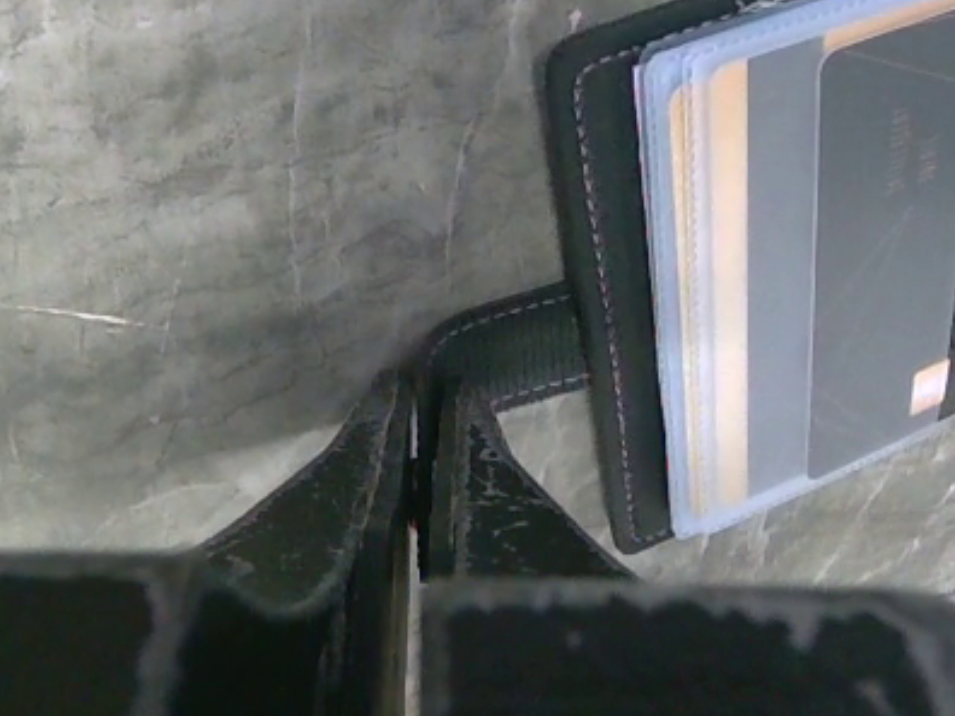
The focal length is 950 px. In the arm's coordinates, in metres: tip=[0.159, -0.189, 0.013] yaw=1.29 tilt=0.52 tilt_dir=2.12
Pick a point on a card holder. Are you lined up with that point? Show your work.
Card holder: at (587, 83)
Where the gripper would land: (466, 376)
Offset right in the picture ≈ 0.015 m
Offset up in the picture ≈ 0.050 m
Picture right, in the arm's axes = (cos(yaw), sin(yaw)) = (cos(1.29), sin(1.29)) = (0.277, 0.961)
Picture up, in the arm's axes = (-sin(yaw), cos(yaw)) = (-0.961, 0.277)
Move = offset right × picture right + offset up × picture up = 0.015 × (0.277, 0.961) + 0.050 × (-0.961, 0.277) = (-0.044, 0.028) m
Goal = tip + move = (0.159, -0.189) + (-0.044, 0.028) = (0.115, -0.161) m
Length of the move = √((-0.044)² + 0.028²) = 0.052 m
Lined up (within 0.02 m)? 0.052 ≥ 0.02, so no
